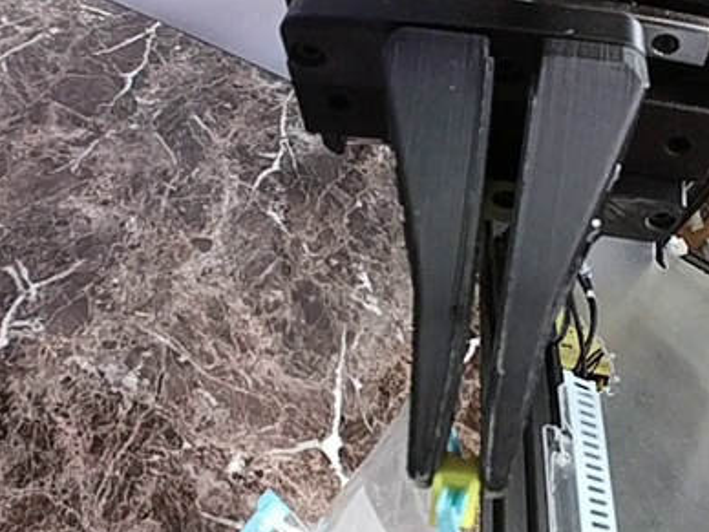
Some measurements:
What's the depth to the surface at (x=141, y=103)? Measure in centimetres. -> Its depth is about 54.1 centimetres.
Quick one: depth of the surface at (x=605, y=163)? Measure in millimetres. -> The depth is 97 millimetres.
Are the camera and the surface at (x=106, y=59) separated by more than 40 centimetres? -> yes
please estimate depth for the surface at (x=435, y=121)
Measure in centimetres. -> The surface at (x=435, y=121) sits about 10.5 centimetres away.
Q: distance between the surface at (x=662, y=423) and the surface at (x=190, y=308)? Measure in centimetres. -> The distance is about 44.6 centimetres.
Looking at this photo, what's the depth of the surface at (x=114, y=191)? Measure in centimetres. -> It's about 45.6 centimetres away.
